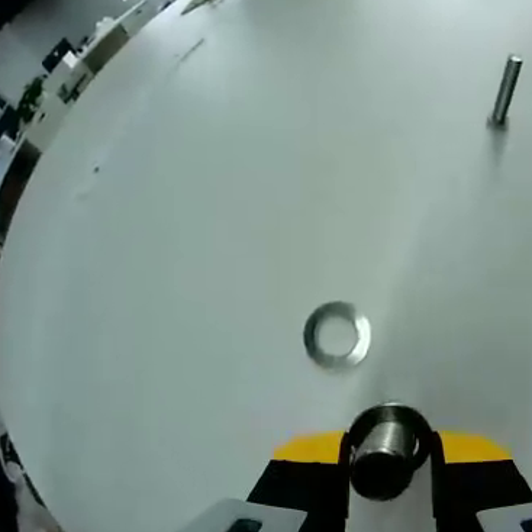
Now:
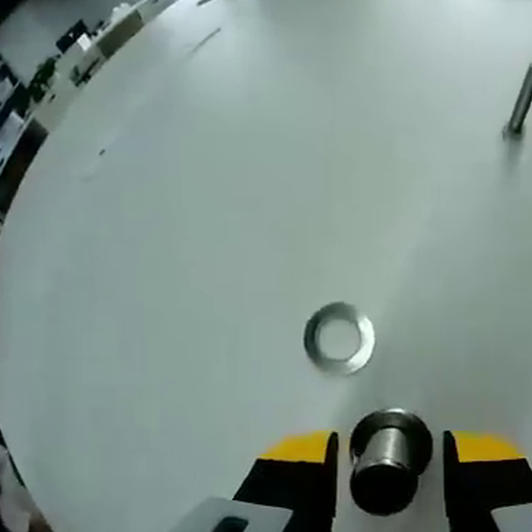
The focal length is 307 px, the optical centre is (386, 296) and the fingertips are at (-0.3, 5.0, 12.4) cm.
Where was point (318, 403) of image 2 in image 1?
[323, 402]
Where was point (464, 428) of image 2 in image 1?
[458, 425]
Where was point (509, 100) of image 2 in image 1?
[491, 92]
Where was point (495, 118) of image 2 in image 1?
[478, 110]
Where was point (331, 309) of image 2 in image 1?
[329, 308]
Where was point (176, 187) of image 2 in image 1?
[173, 201]
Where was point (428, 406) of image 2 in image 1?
[427, 399]
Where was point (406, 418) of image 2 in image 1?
[404, 410]
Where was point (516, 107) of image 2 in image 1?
[499, 99]
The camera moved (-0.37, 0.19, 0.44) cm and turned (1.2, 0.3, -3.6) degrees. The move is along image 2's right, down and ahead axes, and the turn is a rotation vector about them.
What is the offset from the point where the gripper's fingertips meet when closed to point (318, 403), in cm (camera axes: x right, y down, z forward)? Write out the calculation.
Match in image 1: (323, 402)
Lens distortion: small
Corrected for the turn = (323, 402) rotated by (-1.2, -0.3, 3.6) degrees = (314, 405)
Disparity in x = 314 − 318 = -4 px, too small to triangulate
Depth by eye ≈ 14.7 cm
Right of the camera ≈ -3.5 cm
Down from the camera ≈ 5.5 cm
Offset = (right, down, depth) − fingertips = (-3.5, 5.5, 14.7) − (-0.3, 5.0, 12.4) = (-3.2, 0.5, 2.3) cm
Between the fingers? no
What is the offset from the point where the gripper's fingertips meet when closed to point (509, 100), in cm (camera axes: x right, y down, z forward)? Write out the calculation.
Match in image 1: (491, 92)
Lens distortion: too large to triangulate
Depth by eye ≈ 19.6 cm
Right of the camera ≈ 9.9 cm
Down from the camera ≈ -15.7 cm
Offset = (right, down, depth) − fingertips = (9.9, -15.7, 19.6) − (-0.3, 5.0, 12.4) = (10.2, -20.7, 7.2) cm
Between the fingers? no
